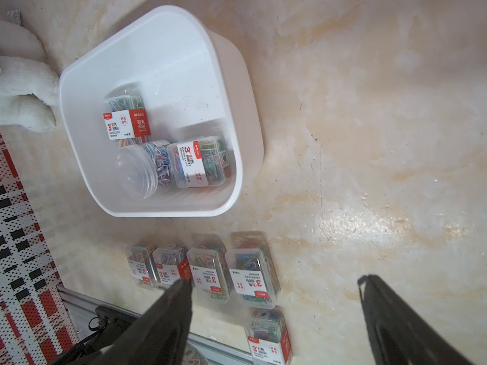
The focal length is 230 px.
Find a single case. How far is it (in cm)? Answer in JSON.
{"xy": [269, 336], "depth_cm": 28.1}
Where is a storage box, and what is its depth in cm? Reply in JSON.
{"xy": [173, 55], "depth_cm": 25.4}
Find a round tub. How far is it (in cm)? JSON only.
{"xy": [139, 171], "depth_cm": 25.5}
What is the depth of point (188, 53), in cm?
24.9
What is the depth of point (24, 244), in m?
0.598
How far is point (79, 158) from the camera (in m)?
0.288
